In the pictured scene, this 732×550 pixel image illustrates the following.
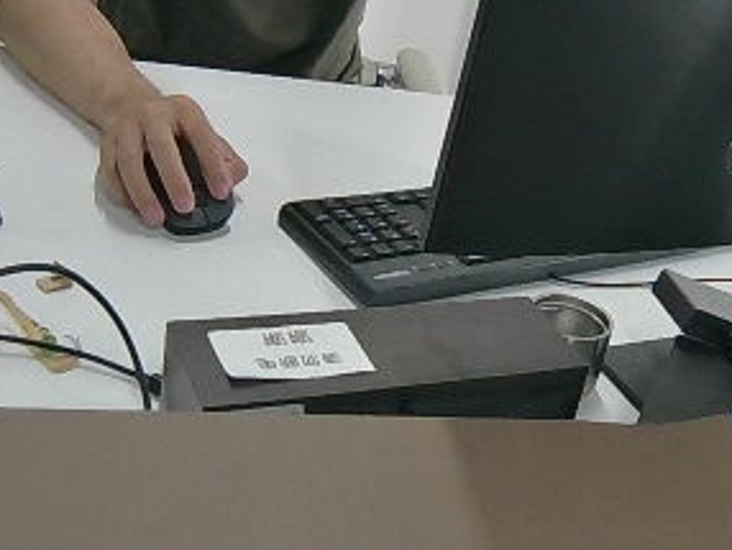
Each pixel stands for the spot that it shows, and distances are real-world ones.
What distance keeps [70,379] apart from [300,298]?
179 millimetres

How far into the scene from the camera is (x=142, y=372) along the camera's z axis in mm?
699

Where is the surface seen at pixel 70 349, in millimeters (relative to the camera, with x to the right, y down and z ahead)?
(-174, 44, 728)

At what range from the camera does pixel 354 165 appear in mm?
1029

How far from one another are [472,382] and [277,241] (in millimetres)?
286

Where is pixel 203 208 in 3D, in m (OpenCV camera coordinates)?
(-0.118, -0.049, 0.886)

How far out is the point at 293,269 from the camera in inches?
33.84

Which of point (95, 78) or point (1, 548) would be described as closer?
point (1, 548)

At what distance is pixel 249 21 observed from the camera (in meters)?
1.359

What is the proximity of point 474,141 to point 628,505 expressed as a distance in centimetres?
19.5

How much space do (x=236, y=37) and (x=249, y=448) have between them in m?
0.929

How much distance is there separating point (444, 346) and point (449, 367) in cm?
2.2

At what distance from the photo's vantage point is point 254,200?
0.944 m

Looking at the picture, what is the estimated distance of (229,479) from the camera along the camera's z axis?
0.494 m

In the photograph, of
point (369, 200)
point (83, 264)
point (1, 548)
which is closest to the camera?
point (1, 548)

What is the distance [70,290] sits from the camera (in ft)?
2.598

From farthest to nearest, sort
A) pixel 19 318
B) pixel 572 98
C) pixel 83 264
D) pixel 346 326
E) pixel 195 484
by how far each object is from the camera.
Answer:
1. pixel 83 264
2. pixel 19 318
3. pixel 346 326
4. pixel 572 98
5. pixel 195 484

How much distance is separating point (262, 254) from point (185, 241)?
0.181ft

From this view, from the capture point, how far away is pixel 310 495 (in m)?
0.492

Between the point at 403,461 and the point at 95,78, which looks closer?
the point at 403,461

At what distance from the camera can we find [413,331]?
68.5 centimetres

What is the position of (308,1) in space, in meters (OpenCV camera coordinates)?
(-0.065, -0.314, 1.381)
